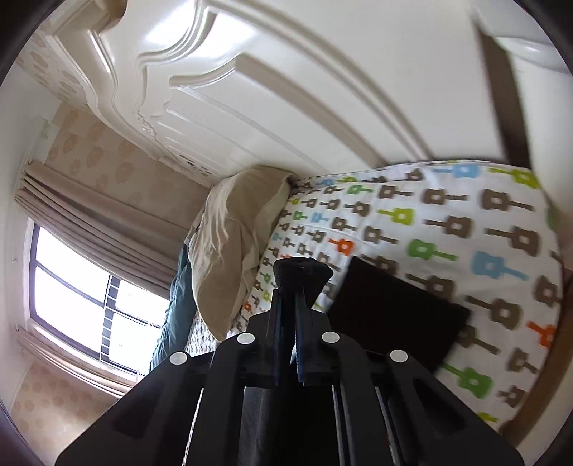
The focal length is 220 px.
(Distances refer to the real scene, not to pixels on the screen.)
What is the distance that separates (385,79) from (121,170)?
6.086 feet

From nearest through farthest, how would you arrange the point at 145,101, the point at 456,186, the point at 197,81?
1. the point at 456,186
2. the point at 197,81
3. the point at 145,101

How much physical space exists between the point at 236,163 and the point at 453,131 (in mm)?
505

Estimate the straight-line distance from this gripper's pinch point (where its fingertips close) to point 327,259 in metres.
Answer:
0.133

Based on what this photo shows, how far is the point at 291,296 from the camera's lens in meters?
0.121

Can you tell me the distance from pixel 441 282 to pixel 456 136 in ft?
0.421

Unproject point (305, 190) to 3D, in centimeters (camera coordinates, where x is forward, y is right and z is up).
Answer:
(38.4, 3.0, 8.8)

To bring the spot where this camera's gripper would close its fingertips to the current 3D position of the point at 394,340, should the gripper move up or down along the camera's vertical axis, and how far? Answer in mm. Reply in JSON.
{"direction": "down", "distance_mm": 42}

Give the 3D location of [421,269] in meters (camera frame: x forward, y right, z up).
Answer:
(0.153, 0.107, -0.024)

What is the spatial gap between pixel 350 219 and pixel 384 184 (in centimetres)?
5.7

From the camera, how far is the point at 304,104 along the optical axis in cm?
20.1

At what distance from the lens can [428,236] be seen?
157mm

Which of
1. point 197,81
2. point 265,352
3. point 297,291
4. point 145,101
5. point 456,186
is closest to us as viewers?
point 265,352

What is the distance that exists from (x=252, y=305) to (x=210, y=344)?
27.7cm

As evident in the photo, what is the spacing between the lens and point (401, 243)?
0.178 meters

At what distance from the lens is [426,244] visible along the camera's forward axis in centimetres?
15.5

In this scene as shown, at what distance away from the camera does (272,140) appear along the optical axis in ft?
1.042

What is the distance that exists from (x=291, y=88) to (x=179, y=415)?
250mm

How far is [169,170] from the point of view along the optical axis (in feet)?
4.538

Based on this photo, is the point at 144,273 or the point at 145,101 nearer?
the point at 145,101

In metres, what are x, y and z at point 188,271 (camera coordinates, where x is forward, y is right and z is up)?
(0.864, -0.427, -0.134)

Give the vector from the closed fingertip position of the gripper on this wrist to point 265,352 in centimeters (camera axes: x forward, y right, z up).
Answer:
(-5.6, -0.9, -0.5)

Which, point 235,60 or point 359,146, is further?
point 359,146

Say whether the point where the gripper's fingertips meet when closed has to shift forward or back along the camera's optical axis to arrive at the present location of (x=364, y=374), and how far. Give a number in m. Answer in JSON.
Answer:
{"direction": "back", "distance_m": 0.072}

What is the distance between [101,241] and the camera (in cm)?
124.0

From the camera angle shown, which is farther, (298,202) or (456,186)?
(298,202)

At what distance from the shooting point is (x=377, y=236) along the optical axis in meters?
0.204
